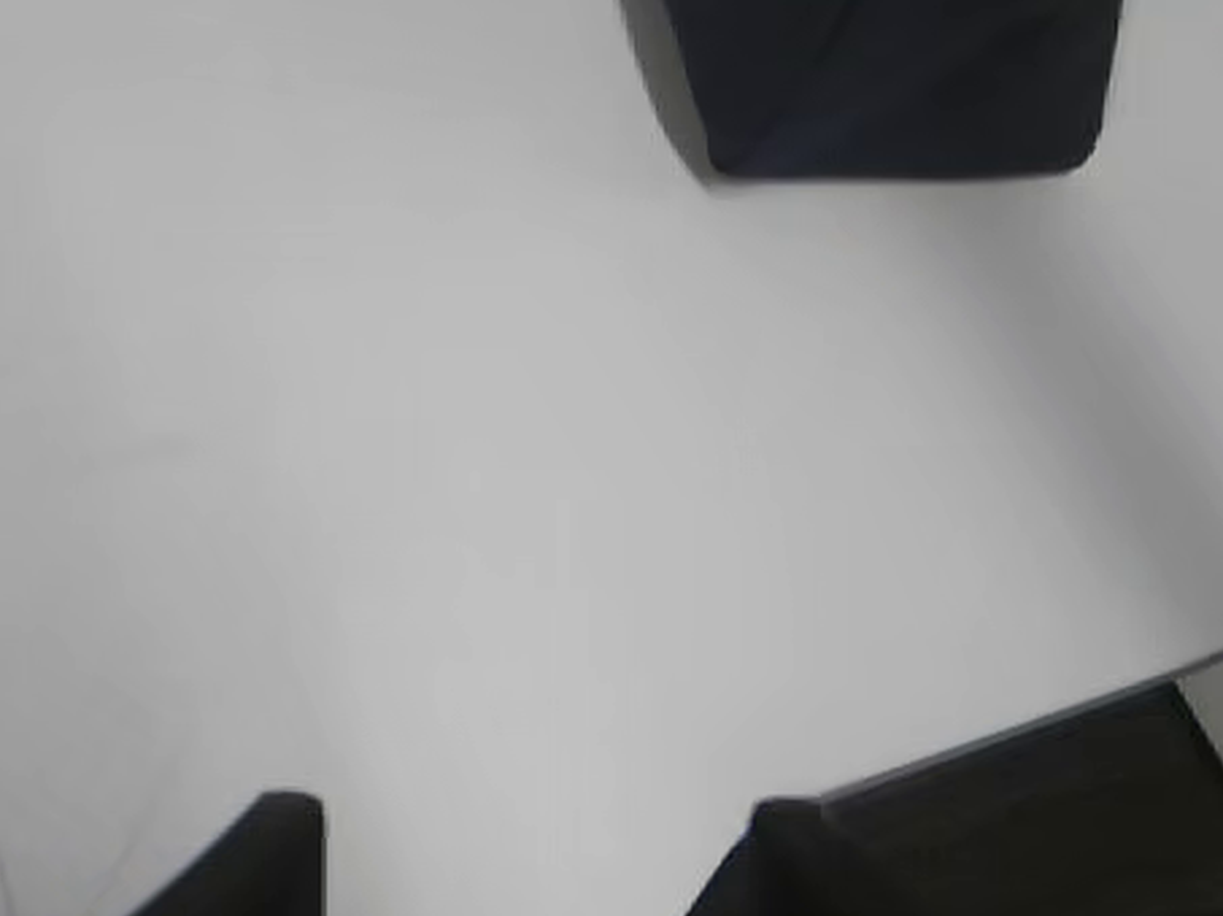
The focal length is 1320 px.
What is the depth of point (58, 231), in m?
0.442
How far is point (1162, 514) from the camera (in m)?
0.418
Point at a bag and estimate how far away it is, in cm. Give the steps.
Pixel: (822, 74)
Opposite edges: (687, 75), (1108, 75)
Size in pixels = 1108 − 687 = 421 px
Real size ≈ 13.8 cm
Depth = focal length × real size / size in pixels = 1320 × 13.8 / 421 = 43.3 cm
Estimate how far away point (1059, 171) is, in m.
0.470
